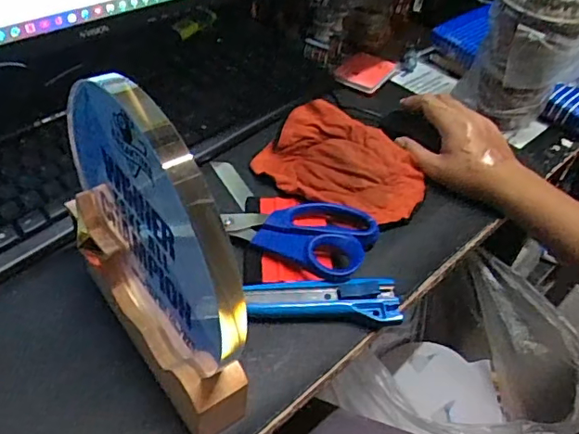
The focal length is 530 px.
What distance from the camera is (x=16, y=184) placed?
0.446 meters

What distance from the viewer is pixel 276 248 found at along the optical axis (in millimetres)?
442

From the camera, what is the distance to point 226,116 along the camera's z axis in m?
0.557

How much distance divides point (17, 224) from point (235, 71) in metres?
0.302

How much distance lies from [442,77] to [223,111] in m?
0.325

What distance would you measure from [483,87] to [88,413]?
1.709 feet

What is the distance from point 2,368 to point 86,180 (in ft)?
0.460

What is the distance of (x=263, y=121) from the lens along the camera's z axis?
1.886ft

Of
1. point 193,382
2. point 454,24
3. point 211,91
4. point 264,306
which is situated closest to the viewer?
point 193,382

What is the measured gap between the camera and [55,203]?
1.449ft

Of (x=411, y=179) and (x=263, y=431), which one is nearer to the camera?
(x=263, y=431)

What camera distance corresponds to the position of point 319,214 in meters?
0.482

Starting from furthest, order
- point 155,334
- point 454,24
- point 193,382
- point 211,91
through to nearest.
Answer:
point 454,24 > point 211,91 > point 155,334 > point 193,382

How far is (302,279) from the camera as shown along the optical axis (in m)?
0.424

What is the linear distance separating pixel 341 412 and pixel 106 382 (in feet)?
0.885

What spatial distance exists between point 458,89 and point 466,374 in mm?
399

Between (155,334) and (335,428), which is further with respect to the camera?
(335,428)

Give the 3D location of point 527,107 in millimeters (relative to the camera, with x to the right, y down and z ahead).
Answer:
(273, -126, 612)

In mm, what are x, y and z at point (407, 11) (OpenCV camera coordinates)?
(172, -298, 774)

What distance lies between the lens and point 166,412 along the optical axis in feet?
1.145

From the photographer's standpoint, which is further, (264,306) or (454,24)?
(454,24)

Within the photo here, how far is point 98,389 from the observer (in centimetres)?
35.7

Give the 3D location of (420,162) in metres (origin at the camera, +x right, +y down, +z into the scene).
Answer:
(0.132, -0.055, 0.538)
